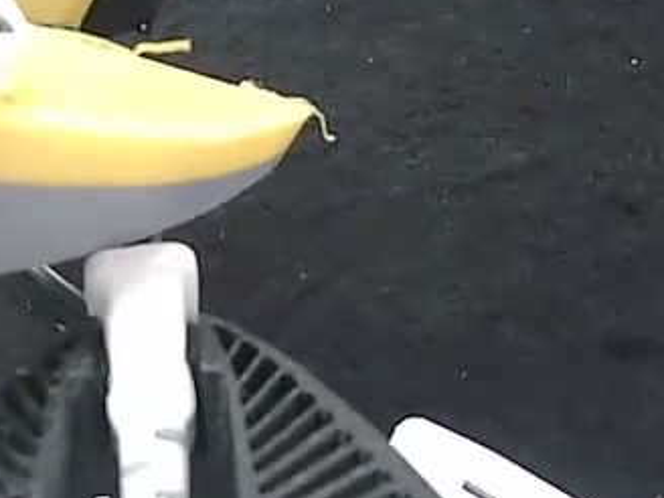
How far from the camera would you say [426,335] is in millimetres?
204

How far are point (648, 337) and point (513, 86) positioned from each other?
6.8cm

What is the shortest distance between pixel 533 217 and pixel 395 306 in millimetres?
40

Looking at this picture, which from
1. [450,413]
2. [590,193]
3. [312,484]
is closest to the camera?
[312,484]

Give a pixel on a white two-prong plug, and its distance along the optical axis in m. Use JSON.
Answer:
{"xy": [144, 409], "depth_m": 0.116}

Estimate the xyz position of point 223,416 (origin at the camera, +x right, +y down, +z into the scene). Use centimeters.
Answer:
(-1.4, 2.1, 11.6)

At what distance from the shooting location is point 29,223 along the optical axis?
10.2 cm

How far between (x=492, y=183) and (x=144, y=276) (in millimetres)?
117

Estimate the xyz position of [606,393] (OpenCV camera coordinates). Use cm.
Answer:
(5.7, 3.0, 20.2)

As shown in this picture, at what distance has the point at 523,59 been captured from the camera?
23.8 cm

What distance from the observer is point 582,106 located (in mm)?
233

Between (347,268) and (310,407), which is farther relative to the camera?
(347,268)

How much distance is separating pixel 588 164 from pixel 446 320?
54 mm

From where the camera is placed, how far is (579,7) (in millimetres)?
247

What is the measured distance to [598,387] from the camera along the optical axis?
20.3cm

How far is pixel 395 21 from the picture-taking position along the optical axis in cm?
24.0

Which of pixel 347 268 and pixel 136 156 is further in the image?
pixel 347 268

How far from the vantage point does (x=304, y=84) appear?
0.228 metres
